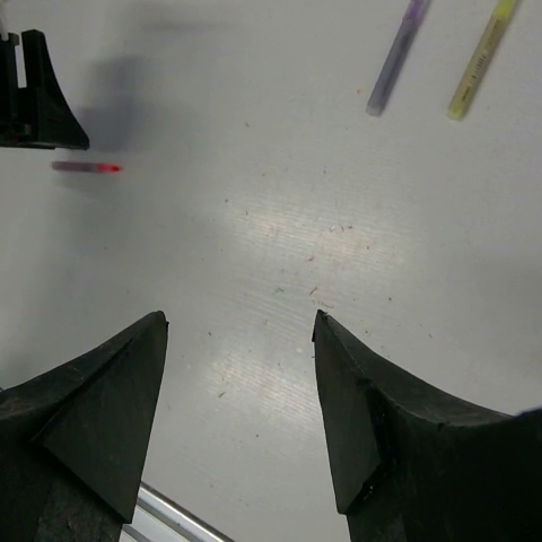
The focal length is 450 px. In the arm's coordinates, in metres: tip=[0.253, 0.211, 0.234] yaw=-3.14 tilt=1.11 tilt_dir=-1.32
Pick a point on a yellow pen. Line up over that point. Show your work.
Yellow pen: at (491, 36)
Going straight down, the gripper lands at: (380, 337)
Error right in the picture ≈ 0.096 m
Error up in the picture ≈ 0.227 m
Picture right, in the arm's axes = (cos(yaw), sin(yaw)) = (cos(-3.14), sin(-3.14)) = (-1.000, -0.002)
Picture up, in the arm's axes = (-sin(yaw), cos(yaw)) = (0.002, -1.000)
Move = error right × picture right + error up × picture up = 0.096 × (-1.000, -0.002) + 0.227 × (0.002, -1.000) = (-0.096, -0.227) m
New position = tip + move = (0.253, 0.211) + (-0.096, -0.227) = (0.157, -0.016) m
Length of the move = √((-0.096)² + (-0.227)²) = 0.246 m
Lined up before moving (within 0.02 m)? 0.246 ≥ 0.02, so no
